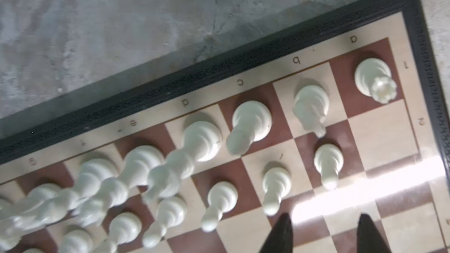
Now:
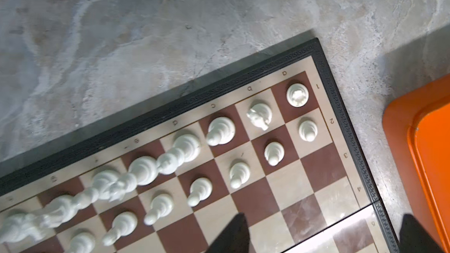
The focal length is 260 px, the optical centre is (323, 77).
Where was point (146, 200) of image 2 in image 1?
[151, 204]
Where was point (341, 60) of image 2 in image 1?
[445, 21]
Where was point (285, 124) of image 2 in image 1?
[348, 120]
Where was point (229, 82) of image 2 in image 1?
[265, 47]
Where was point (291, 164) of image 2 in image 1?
[351, 177]
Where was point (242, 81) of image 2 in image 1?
[287, 47]
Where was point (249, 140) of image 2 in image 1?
[292, 138]
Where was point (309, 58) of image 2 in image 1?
[398, 17]
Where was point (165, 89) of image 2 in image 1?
[173, 49]
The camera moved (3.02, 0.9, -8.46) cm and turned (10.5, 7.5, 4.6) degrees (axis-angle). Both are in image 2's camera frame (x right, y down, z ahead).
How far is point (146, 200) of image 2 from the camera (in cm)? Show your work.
In image 1: (151, 204)
Lens distortion: small, but non-square pixels can throw off triangulation
Depth ≈ 20.4 cm
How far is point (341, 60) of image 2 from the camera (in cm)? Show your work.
In image 1: (445, 21)
Lens distortion: small
Without the rotation = (445, 21) rotated by (-10.5, -7.5, -4.6) degrees = (401, 63)
Disparity in x = 401 − 341 = 60 px
Pixels from centre = 401 − 323 = 78 px
Depth = (focal length × move right − pixels from centre × move ahead) / disparity = (260 × 3.02 − 78 × (-8.46)) / 60 = (785.2 − (-659.88)) / 60 = 1445.08 / 60 = 24.1 cm
